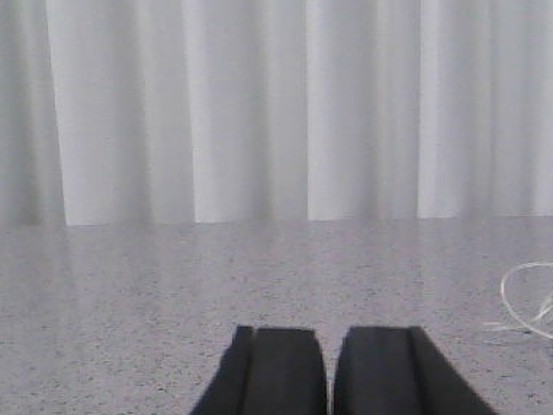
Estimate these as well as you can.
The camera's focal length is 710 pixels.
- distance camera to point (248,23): 0.789 m
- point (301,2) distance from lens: 0.767 m
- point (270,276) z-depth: 0.614 m
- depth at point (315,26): 0.761 m
